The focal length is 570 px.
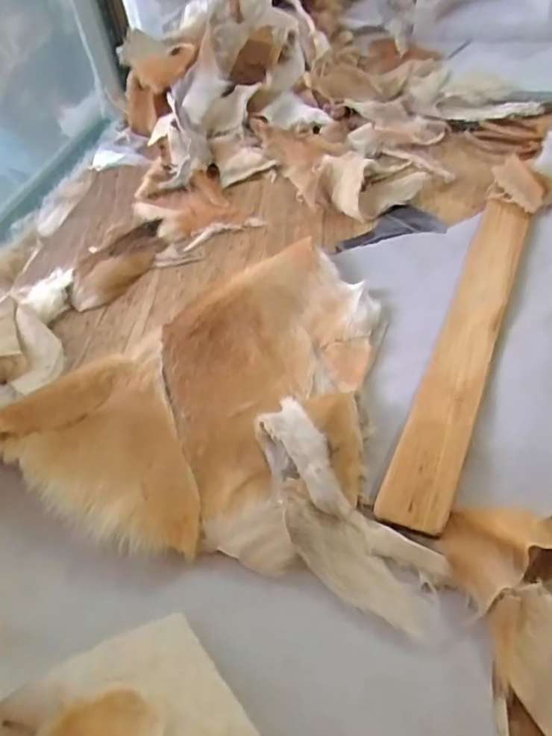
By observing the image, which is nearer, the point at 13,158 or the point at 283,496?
the point at 283,496

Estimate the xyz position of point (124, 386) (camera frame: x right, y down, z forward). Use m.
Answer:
(-0.136, 0.016, 0.511)

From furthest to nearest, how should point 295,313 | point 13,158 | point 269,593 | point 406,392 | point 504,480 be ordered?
point 13,158
point 295,313
point 406,392
point 504,480
point 269,593

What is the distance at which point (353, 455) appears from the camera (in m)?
0.464

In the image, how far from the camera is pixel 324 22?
884mm

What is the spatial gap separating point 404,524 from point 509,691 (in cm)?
11.9

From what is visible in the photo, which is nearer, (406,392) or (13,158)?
(406,392)

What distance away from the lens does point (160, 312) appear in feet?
2.070

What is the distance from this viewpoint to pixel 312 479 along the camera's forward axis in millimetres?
435

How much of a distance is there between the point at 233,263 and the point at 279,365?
0.628 ft

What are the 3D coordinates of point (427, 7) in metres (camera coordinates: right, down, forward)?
(0.232, -0.552, 0.875)

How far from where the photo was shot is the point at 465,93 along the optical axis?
823 mm

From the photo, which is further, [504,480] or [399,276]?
[399,276]

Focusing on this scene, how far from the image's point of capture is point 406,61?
33.56 inches

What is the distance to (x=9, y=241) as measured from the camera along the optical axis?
0.733 metres

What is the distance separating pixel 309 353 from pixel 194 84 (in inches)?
18.04

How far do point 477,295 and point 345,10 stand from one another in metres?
0.611

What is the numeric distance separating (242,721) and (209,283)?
0.436 meters

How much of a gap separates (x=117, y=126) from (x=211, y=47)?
216mm

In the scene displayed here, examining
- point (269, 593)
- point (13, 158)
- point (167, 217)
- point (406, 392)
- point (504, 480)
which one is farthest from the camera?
point (13, 158)

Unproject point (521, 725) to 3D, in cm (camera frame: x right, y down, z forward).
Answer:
(15.1, 22.1, 35.4)

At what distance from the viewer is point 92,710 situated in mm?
333

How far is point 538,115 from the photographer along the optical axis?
79.4 centimetres
